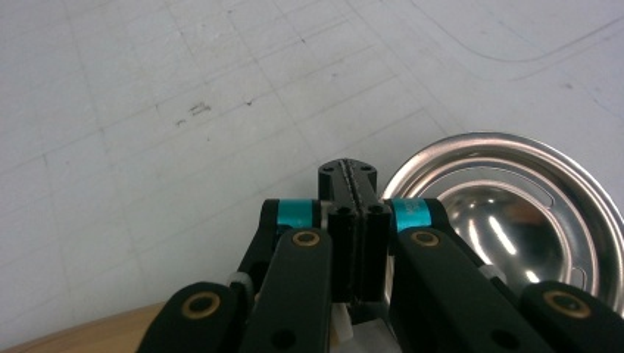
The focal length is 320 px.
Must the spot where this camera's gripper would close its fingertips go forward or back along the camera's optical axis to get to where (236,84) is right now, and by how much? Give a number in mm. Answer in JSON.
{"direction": "forward", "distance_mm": 24}

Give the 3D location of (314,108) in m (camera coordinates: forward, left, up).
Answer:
(0.128, -0.001, 0.027)

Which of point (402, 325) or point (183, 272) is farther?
point (183, 272)

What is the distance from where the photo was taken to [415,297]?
2.36 inches

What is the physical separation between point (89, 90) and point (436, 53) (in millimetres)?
153

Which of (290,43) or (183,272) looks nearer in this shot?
(183,272)

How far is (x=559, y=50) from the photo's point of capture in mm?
132

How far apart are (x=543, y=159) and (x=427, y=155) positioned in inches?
1.32

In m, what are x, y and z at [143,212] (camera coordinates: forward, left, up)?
(0.115, 0.061, -0.013)

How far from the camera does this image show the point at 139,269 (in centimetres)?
10.7

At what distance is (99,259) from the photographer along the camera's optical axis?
4.30 inches

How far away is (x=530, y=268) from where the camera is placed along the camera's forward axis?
8.9 centimetres

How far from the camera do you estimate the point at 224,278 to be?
0.102 meters

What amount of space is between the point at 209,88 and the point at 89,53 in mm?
67

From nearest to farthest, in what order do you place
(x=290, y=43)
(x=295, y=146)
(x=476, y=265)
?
(x=476, y=265) < (x=295, y=146) < (x=290, y=43)

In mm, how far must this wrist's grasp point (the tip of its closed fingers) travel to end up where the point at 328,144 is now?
20

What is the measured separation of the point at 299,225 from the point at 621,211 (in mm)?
95

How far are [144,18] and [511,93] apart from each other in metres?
0.171

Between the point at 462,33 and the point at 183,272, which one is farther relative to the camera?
the point at 462,33

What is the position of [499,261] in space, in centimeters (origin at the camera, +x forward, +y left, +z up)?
(9.2, -5.4, -2.5)

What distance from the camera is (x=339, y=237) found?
0.246 ft

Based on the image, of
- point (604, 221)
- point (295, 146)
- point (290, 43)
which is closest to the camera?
point (604, 221)

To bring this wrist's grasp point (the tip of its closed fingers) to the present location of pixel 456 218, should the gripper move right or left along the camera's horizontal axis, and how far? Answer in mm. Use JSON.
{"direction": "right", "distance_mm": 35}

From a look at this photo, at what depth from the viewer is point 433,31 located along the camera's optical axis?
141mm

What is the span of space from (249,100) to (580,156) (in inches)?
4.93

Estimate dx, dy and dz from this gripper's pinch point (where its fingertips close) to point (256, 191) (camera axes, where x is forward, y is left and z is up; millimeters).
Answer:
(2, 29, 1)

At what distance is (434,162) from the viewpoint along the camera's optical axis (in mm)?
96
